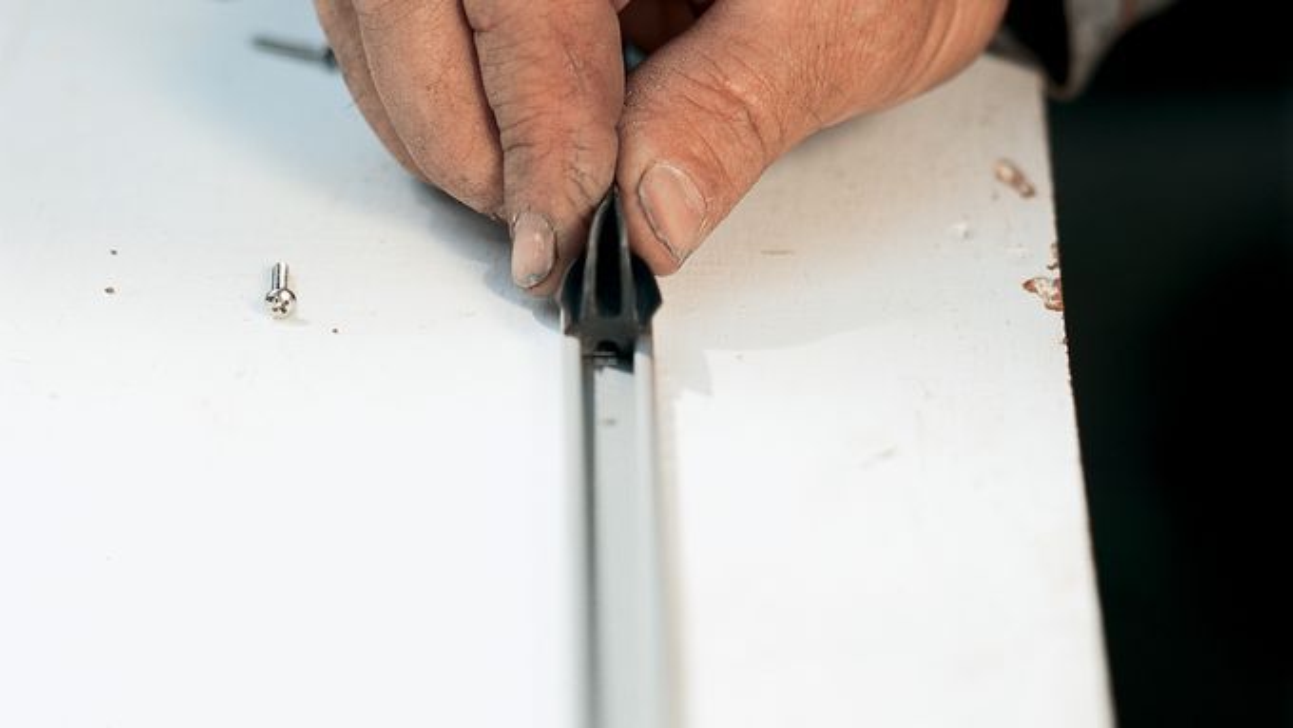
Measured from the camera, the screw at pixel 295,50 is 47.0 cm away.
